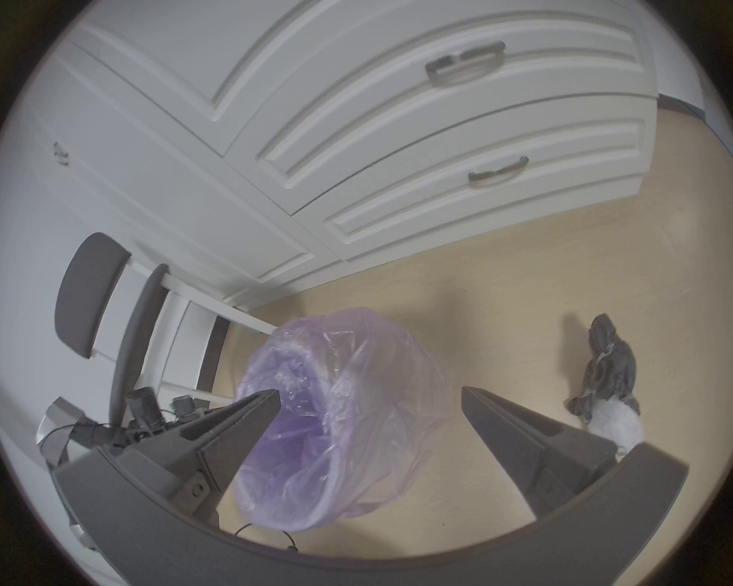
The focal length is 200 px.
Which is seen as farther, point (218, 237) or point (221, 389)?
point (221, 389)

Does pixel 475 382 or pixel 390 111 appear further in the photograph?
pixel 475 382

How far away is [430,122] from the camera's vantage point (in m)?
0.220

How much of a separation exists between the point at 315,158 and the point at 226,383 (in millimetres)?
1052

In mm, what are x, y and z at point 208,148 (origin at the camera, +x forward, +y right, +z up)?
(245, -288, 261)

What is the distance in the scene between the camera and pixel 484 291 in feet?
1.185

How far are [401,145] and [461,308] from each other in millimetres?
315

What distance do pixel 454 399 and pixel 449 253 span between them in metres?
0.319

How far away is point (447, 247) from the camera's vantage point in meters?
0.456

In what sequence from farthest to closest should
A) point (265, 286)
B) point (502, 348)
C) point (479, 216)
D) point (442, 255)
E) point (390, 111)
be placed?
point (265, 286)
point (442, 255)
point (479, 216)
point (502, 348)
point (390, 111)

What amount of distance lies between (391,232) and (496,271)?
0.785 ft

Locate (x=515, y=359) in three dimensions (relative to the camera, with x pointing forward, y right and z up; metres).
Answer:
(0.277, 0.252, -0.113)

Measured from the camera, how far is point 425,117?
0.214 metres

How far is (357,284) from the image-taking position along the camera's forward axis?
58.0 centimetres

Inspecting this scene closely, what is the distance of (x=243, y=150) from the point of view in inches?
10.27

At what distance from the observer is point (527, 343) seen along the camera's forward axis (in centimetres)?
27.5

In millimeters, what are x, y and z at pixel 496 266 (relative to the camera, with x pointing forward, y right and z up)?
(366, 271, 54)

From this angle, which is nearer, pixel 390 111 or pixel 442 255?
pixel 390 111

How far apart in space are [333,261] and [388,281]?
16.3cm

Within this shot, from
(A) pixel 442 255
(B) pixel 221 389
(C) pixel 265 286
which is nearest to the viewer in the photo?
(A) pixel 442 255

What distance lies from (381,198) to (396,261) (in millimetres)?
209

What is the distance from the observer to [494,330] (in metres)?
0.319

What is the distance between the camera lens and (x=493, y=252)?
38.1cm
